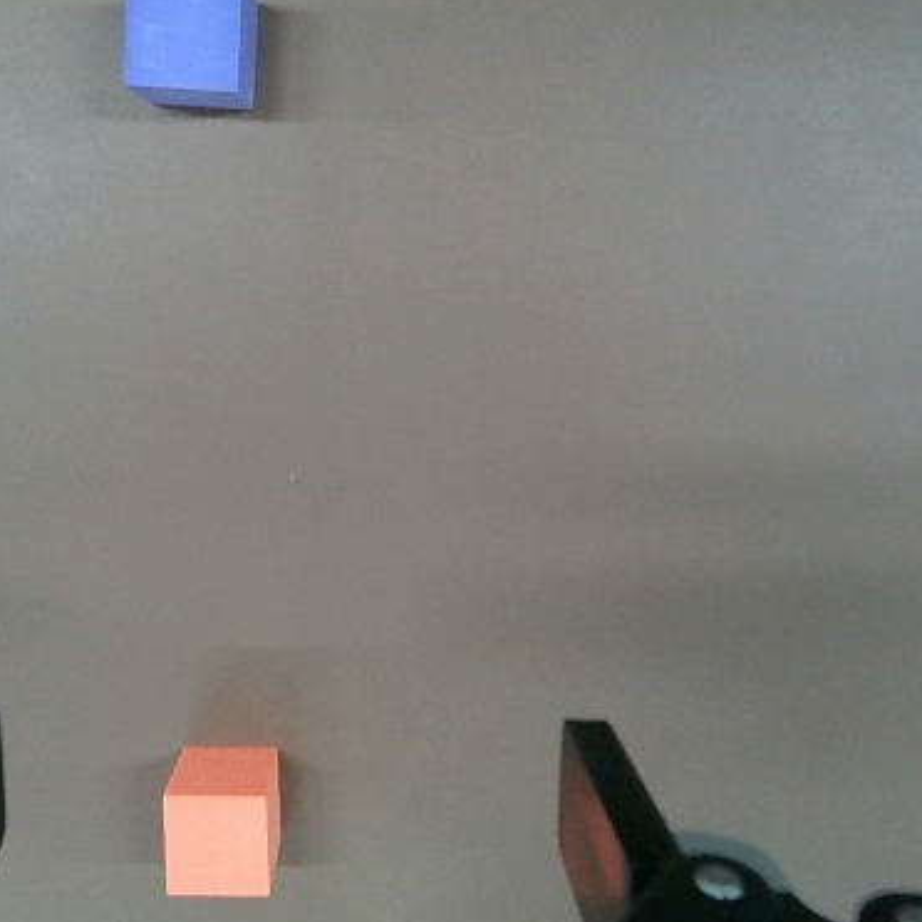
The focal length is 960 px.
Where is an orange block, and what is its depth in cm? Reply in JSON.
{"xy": [224, 791], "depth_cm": 55.2}
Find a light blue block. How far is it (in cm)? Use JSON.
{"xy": [189, 13], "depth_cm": 48.5}
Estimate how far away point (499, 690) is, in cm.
59.0
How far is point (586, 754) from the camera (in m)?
0.136
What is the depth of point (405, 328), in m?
0.561
